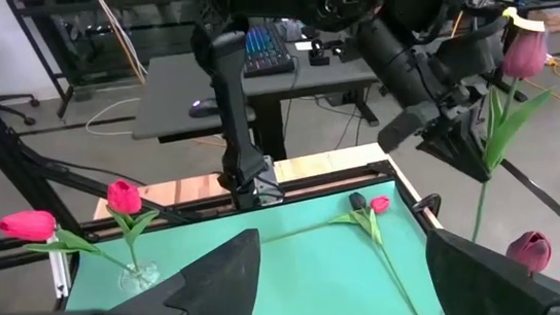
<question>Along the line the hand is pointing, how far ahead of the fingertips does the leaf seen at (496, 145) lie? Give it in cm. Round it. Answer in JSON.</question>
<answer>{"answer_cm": 23}</answer>
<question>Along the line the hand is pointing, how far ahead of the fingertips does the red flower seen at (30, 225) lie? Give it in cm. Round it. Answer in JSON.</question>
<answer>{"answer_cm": 22}</answer>
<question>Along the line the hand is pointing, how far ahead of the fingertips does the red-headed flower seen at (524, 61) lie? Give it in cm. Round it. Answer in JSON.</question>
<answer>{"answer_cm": 24}</answer>
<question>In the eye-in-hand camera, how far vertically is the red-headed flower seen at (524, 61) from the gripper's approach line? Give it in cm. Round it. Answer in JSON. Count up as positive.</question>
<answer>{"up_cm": 6}</answer>
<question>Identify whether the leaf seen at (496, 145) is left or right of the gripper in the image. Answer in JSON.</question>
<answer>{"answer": "right"}</answer>
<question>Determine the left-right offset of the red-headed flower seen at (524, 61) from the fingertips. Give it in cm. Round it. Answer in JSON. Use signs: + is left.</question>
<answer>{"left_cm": -18}</answer>
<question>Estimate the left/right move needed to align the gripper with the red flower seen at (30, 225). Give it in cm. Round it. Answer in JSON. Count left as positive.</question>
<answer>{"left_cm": 32}</answer>
